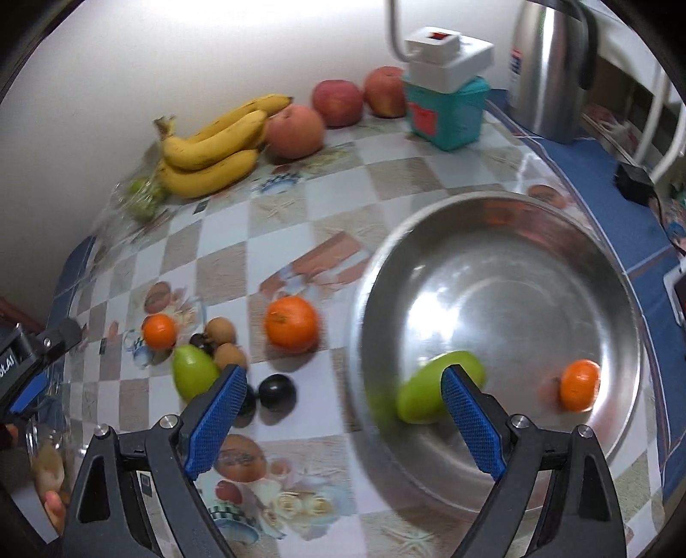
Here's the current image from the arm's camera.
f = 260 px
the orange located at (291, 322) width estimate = 3.7 centimeters
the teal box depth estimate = 21.2 centimeters
